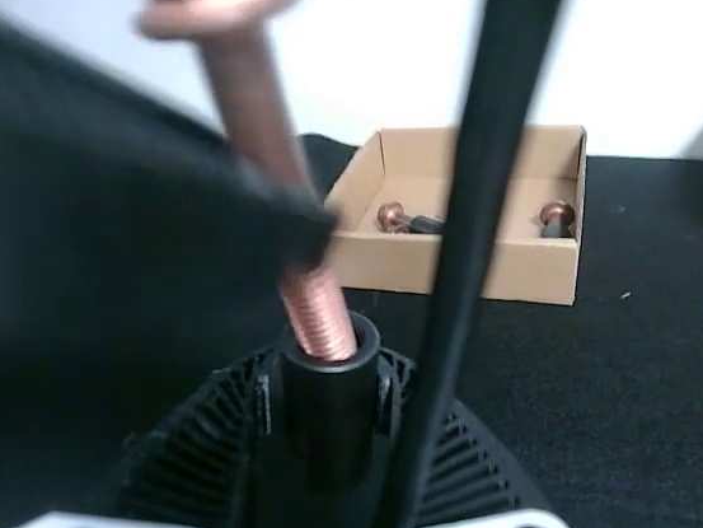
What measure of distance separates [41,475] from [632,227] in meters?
0.36

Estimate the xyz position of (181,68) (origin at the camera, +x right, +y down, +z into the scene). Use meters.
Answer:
(-0.160, -0.184, 0.547)

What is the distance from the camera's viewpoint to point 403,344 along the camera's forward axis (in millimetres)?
309

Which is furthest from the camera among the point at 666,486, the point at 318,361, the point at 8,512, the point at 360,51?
the point at 360,51

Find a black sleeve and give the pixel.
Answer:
[327,397]

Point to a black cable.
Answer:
(472,225)

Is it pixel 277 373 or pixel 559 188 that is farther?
pixel 559 188

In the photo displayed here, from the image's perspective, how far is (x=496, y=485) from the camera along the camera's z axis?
86 millimetres

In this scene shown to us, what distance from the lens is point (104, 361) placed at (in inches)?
13.42

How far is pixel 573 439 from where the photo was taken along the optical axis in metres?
0.24

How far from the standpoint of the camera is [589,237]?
363 millimetres

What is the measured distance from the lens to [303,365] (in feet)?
0.34

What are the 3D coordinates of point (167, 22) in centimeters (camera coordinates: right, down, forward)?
(-2.1, -2.7, 6.5)

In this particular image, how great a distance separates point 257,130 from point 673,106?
424 millimetres

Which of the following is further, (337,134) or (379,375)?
(337,134)

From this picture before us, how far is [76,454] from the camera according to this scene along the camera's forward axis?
28.3 centimetres

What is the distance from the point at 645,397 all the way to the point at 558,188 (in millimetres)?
198

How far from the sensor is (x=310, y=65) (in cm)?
50.4

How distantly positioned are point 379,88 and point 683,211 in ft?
0.83
